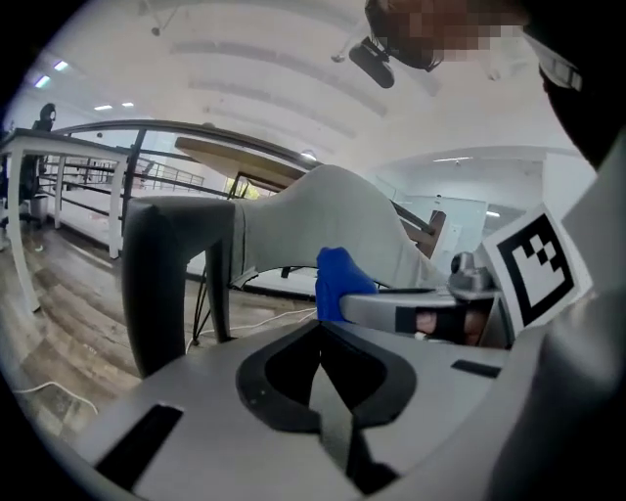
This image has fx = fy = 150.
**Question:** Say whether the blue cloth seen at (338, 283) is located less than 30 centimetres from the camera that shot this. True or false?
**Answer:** true

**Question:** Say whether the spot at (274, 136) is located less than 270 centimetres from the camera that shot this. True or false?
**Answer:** false

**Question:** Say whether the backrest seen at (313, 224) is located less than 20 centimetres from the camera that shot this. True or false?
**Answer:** false

